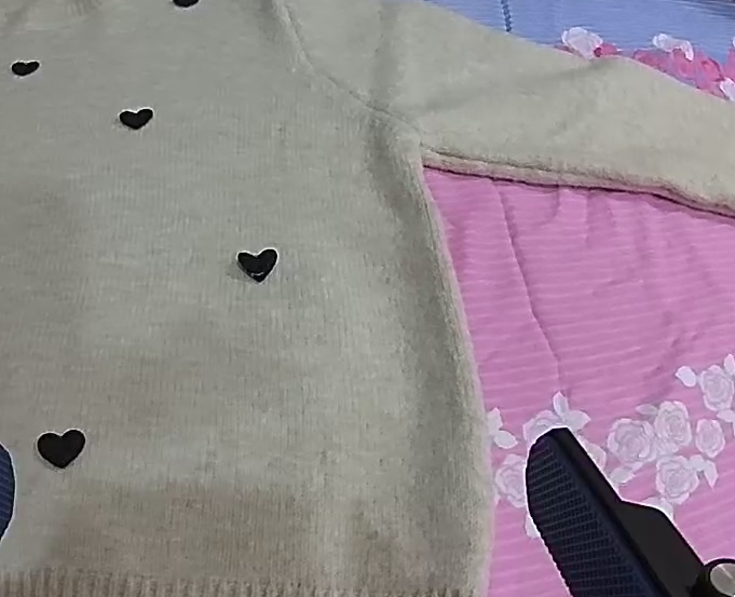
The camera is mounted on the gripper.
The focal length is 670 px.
Query: Tell me the distance from the viewpoint to the spot at x=193, y=552. Measure in cm.
Result: 22.5 centimeters
Query: Tell me the distance between the spot at x=440, y=357 and the spot at x=409, y=233. Measure in cm.
Result: 7.2 centimeters
Query: Please compute the straight-line distance between the spot at x=541, y=417 and the spot at x=261, y=330. Measure in cm.
Result: 12.9 centimeters
Query: Pick the farther one: the spot at x=287, y=324 or the spot at x=420, y=108.
Result: the spot at x=420, y=108
Query: need distance the spot at x=420, y=108 to the spot at x=287, y=324
Measure in cm.
Result: 17.6 centimeters
Query: Looking at this photo, what's the depth of the spot at x=541, y=417 in cm?
Result: 28.5 centimeters
